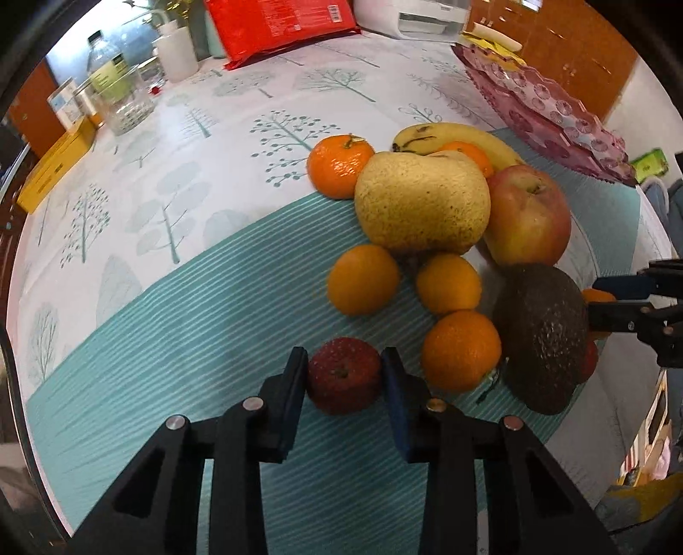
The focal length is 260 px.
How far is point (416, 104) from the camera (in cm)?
22.4
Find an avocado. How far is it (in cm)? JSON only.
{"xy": [539, 313], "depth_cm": 8.9}
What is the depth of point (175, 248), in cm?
15.3
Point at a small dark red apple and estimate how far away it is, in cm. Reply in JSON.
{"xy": [345, 372], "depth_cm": 9.9}
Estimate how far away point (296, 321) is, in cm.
13.8
